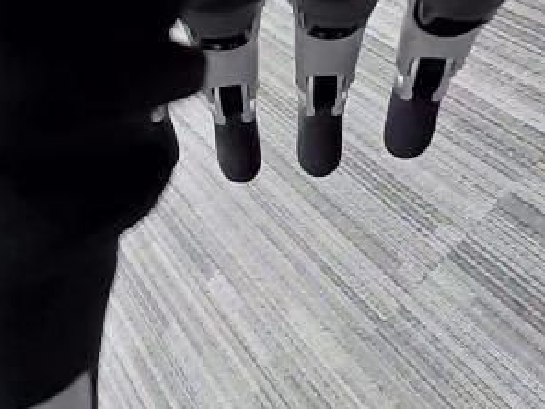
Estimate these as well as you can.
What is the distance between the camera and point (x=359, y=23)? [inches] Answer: 5.7 in
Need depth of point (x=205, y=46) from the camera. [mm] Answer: 148 mm
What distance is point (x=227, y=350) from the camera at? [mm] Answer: 761 mm
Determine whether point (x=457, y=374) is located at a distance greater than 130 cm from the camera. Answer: no
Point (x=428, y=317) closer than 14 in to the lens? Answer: no
